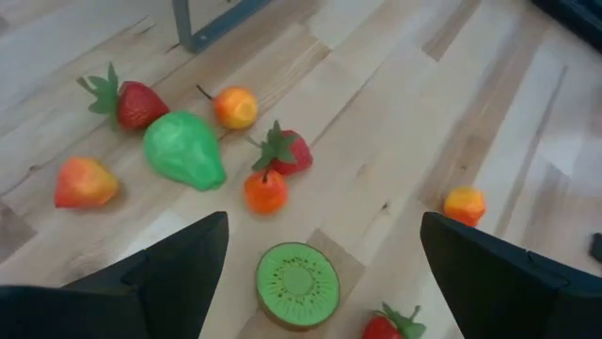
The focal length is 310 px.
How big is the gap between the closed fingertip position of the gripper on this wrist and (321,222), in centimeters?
11.6

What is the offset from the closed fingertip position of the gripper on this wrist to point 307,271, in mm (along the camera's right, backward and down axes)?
(-8, -71, 40)

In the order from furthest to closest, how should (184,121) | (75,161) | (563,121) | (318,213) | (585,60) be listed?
(585,60), (563,121), (318,213), (184,121), (75,161)

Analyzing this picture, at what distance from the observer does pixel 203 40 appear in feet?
0.84

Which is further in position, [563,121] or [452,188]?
[563,121]

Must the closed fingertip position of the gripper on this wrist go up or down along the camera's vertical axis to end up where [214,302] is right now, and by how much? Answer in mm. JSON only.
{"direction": "down", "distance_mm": 62}

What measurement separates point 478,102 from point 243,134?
24.3cm

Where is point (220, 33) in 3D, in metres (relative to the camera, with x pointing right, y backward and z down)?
(-0.072, -0.263, -0.121)

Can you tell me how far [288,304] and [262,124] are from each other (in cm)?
13.6

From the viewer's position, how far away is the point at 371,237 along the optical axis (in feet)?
0.75

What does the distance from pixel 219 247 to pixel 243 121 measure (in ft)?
0.45

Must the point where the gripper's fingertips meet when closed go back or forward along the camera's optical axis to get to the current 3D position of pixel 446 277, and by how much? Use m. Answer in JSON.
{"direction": "back", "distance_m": 0.018}

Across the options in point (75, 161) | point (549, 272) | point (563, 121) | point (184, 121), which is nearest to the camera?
point (549, 272)

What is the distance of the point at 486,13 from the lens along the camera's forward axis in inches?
14.65

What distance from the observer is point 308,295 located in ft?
0.56

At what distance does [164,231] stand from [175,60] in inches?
5.38

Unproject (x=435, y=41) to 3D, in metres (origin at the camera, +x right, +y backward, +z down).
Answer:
(0.144, -0.329, -0.142)

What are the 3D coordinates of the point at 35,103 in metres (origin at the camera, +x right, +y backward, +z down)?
(-0.183, -0.206, -0.047)

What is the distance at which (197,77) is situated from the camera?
0.797ft

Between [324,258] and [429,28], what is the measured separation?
0.29 meters

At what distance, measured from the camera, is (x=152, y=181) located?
0.677 ft

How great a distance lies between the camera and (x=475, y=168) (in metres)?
0.28

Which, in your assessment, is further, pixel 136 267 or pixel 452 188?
pixel 452 188

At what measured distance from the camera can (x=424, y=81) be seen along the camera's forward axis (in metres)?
0.30

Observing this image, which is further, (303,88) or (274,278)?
(303,88)

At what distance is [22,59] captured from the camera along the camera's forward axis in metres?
0.21

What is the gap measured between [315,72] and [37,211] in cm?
22.6
